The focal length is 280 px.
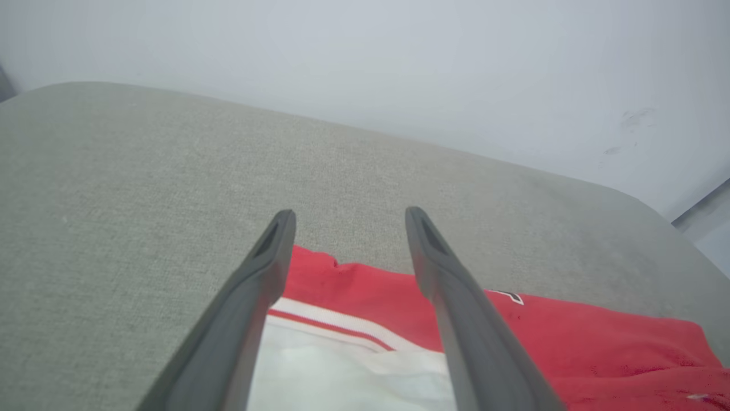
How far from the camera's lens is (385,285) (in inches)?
8.16

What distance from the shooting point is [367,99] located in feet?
1.962

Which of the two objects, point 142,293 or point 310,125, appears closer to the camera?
point 142,293

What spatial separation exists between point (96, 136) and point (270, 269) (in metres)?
0.337

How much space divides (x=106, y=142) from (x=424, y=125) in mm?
556

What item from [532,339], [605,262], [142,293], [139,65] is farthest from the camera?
[139,65]

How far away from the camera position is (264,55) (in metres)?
0.531

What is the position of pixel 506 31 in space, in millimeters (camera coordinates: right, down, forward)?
(274, -316, 529)

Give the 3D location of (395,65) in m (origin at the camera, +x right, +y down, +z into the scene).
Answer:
(0.063, -0.260, 0.557)

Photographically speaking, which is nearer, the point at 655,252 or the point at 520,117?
the point at 655,252

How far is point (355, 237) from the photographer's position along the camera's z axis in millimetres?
258

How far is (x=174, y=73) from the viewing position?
1.787 feet

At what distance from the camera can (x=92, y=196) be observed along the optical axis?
22.4 cm

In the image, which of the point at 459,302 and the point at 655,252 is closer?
the point at 459,302

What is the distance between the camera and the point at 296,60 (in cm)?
54.0

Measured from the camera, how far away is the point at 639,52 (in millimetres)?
566

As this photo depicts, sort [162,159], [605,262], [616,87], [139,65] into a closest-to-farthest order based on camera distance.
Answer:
[162,159] < [605,262] < [139,65] < [616,87]

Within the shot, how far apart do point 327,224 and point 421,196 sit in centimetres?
12.8

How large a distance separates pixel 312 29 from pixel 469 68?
1.048 ft

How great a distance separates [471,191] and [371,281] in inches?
8.97

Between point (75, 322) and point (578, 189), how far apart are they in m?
0.657

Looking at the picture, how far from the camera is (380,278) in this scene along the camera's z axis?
209 mm

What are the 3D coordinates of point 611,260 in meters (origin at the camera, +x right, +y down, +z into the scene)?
(0.312, 0.082, 0.341)
